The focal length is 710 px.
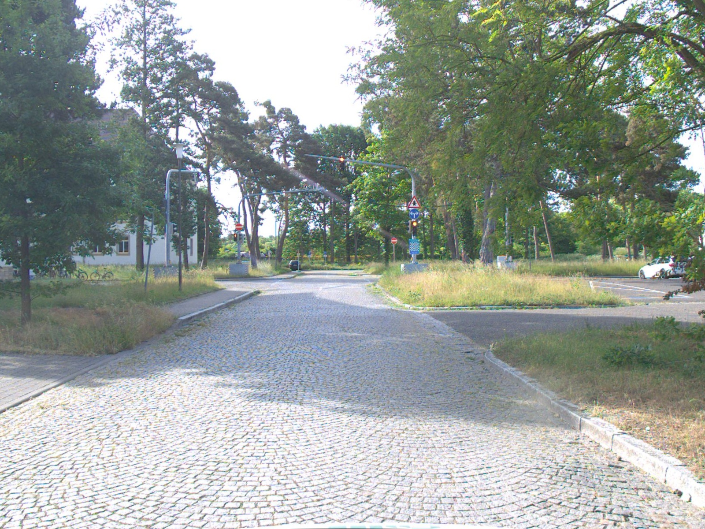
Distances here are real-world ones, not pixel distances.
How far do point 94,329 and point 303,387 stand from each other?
6.49m

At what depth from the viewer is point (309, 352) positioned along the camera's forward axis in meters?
11.7

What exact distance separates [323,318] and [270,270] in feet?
158

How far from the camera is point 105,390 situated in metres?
8.84

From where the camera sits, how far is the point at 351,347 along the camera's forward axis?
40.5 ft

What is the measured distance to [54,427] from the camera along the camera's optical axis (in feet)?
22.5

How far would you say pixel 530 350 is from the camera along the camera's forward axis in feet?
34.0

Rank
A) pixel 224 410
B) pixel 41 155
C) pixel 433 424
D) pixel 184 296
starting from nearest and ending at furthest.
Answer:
pixel 433 424
pixel 224 410
pixel 41 155
pixel 184 296

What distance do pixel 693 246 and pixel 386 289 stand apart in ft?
90.5

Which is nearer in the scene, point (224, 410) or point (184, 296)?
point (224, 410)

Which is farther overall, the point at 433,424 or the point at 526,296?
the point at 526,296

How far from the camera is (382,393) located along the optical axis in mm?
8184

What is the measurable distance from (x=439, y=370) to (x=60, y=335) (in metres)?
7.21

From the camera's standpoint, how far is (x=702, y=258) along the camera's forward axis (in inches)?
279

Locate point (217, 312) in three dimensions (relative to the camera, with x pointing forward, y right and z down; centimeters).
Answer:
(2239, -424, 143)

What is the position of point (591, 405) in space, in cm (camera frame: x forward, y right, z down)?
(708, 237, 134)

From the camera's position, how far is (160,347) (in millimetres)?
13512

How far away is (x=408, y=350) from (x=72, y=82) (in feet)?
27.5

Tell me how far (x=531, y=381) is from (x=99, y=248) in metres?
10.4

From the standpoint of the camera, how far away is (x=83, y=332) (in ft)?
42.9

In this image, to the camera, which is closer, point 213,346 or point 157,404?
point 157,404

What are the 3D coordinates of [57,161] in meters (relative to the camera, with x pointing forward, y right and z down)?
(15.04, -6.27, -2.08)

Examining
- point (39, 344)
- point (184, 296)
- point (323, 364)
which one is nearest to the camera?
point (323, 364)
